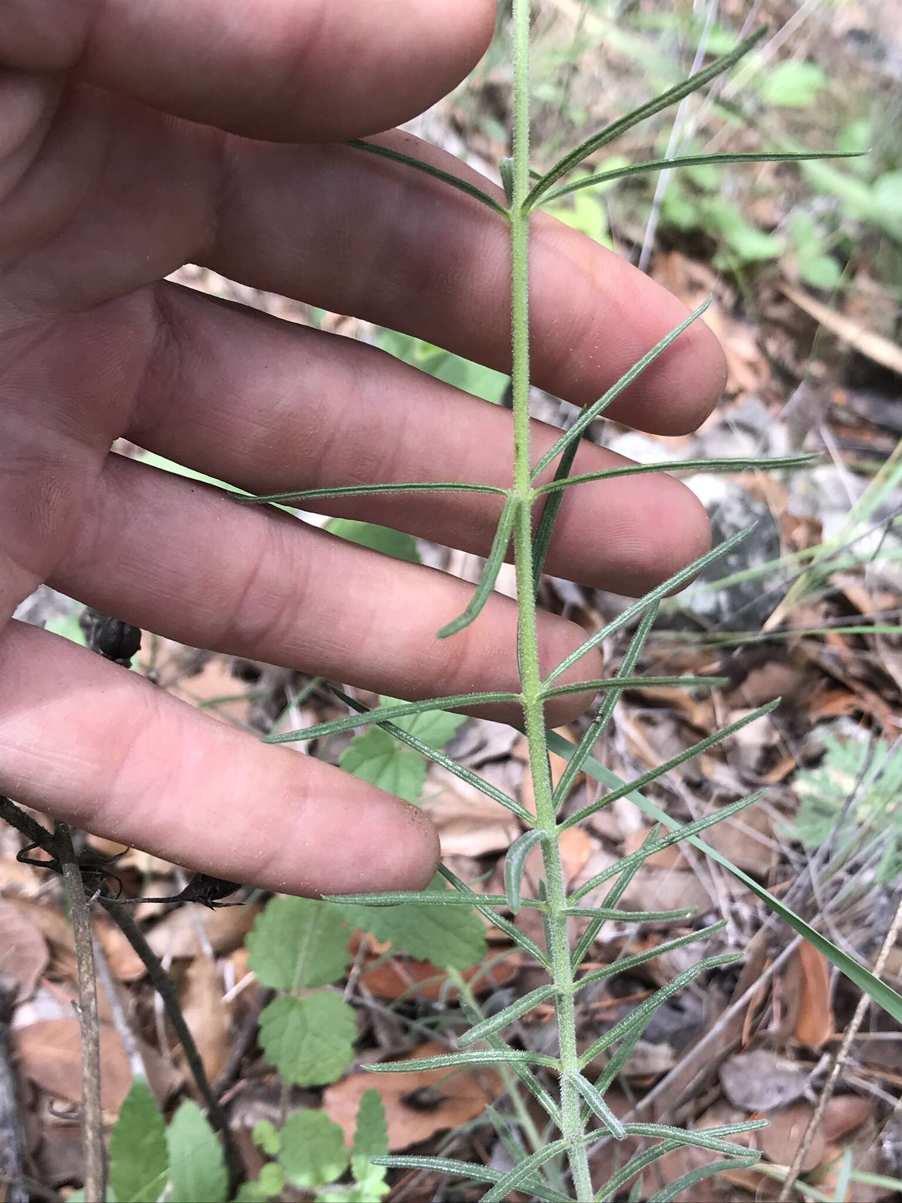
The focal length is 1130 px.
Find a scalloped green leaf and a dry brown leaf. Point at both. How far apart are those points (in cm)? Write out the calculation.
Scalloped green leaf: pixel (297, 944), depth: about 25.9 cm
Dry brown leaf: pixel (411, 1108), depth: about 27.3 cm
Offset across the image: about 5.1 cm
Depth offset = 27.3 - 25.9 = 1.4 cm
Distance = sqrt(offset across the image^2 + depth offset^2) = sqrt(5.1^2 + 1.4^2) = 5.3 cm
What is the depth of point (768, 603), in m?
0.35
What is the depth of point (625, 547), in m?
0.25
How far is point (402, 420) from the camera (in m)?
0.24
